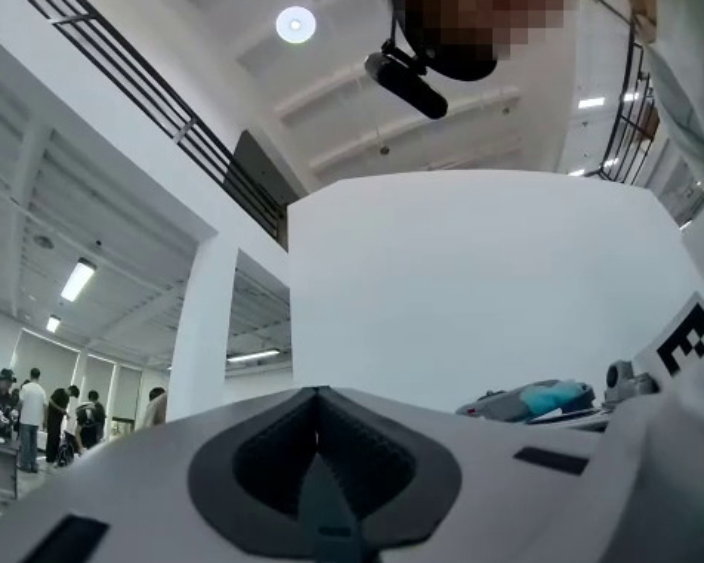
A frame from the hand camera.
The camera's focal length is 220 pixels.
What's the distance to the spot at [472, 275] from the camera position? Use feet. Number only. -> 5.7
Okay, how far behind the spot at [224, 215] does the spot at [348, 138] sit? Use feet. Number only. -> 10.7
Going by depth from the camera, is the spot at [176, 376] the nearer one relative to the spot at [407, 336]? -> yep
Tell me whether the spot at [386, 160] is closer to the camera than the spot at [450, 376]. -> nope
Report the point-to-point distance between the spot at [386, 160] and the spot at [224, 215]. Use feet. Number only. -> 16.6
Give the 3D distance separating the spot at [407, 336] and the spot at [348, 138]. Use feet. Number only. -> 16.1
